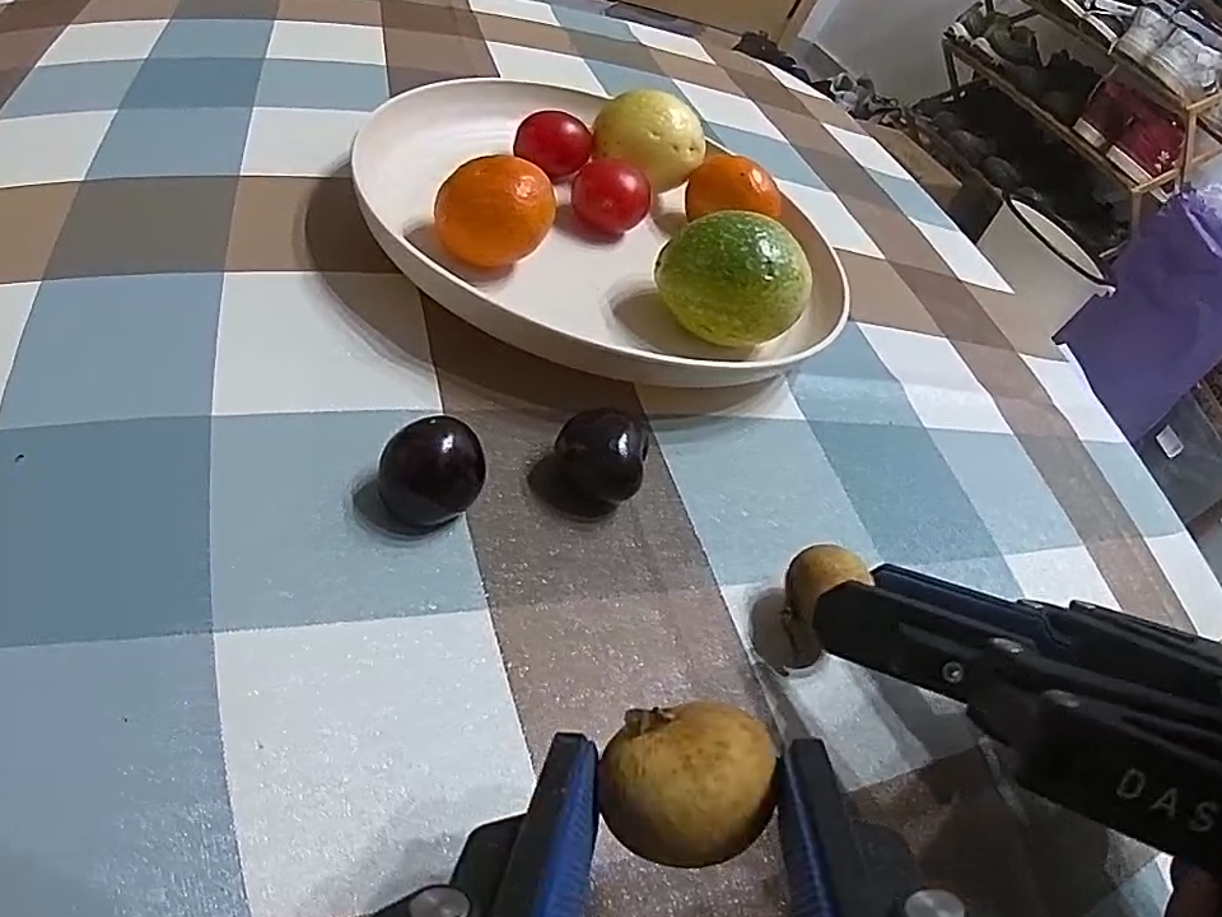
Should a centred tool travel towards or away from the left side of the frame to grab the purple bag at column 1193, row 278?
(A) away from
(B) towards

A

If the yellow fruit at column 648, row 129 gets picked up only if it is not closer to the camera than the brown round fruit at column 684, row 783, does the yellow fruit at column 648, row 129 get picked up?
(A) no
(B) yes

B

